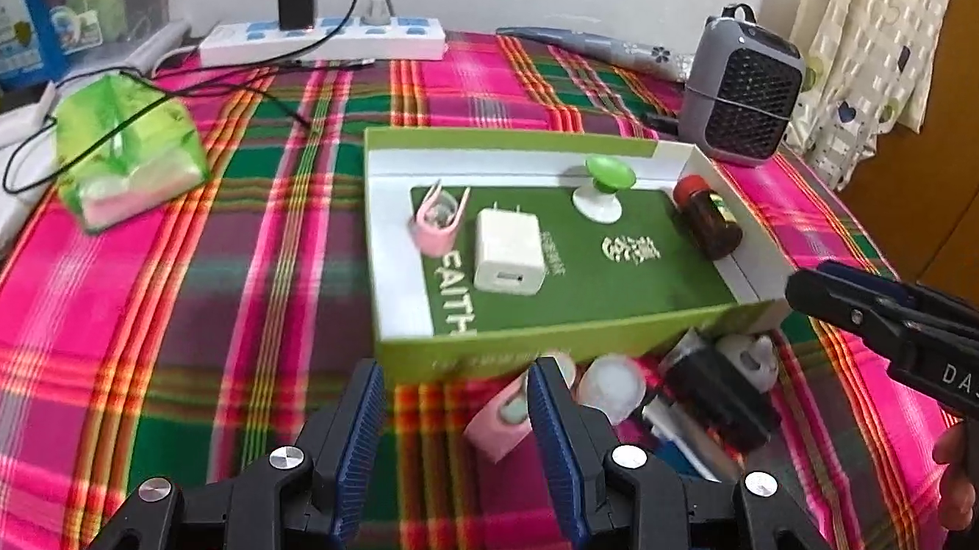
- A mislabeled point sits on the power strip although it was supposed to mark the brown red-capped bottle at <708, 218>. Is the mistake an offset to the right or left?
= left
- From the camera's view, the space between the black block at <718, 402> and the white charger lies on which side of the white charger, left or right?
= right
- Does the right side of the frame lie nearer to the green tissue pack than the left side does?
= no
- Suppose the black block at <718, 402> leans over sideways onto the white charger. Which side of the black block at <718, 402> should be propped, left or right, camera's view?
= left
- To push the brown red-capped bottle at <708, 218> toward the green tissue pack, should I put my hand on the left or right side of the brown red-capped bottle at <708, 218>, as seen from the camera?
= right
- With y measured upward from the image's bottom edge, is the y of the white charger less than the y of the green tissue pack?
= yes
